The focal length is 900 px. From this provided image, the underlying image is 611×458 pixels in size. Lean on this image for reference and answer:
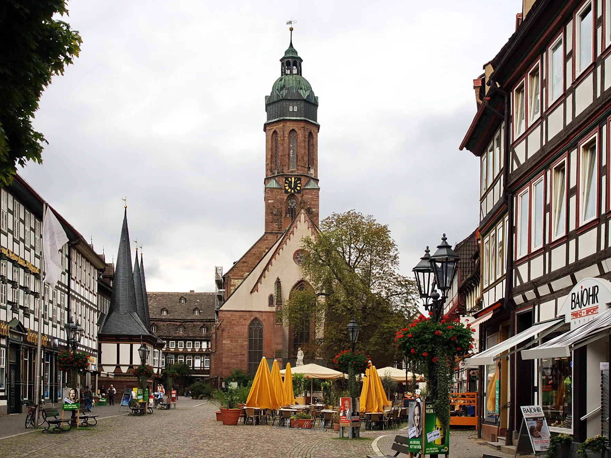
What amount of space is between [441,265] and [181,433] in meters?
14.0

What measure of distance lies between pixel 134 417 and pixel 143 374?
986cm

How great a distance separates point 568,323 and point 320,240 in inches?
1729

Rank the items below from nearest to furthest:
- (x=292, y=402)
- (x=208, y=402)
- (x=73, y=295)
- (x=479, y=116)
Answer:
(x=479, y=116), (x=292, y=402), (x=73, y=295), (x=208, y=402)

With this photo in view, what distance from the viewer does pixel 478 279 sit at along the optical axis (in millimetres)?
36449

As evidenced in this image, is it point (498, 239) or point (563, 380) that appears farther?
point (498, 239)

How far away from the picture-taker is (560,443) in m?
14.0

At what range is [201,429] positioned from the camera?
91.4 feet

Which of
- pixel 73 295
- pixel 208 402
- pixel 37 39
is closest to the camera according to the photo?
pixel 37 39

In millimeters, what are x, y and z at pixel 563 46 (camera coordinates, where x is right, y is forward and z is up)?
(4810, 16869, 3403)

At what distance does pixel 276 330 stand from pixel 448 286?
61483 millimetres

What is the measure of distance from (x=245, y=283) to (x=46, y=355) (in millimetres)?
33433

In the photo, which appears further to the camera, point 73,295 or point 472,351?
point 73,295

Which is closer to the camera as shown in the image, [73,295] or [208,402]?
[73,295]

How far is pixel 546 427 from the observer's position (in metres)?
14.6

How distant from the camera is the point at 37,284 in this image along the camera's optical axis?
141 feet

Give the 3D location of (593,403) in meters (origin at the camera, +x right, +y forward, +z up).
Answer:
(4.68, 14.68, -2.83)

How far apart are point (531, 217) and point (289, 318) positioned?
149 feet

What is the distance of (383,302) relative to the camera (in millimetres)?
56859

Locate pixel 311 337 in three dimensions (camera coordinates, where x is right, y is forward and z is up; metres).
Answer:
(0.48, 72.64, -8.74)

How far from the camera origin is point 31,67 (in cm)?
1151

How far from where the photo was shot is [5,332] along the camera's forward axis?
36078 millimetres

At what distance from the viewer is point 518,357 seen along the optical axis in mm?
19930
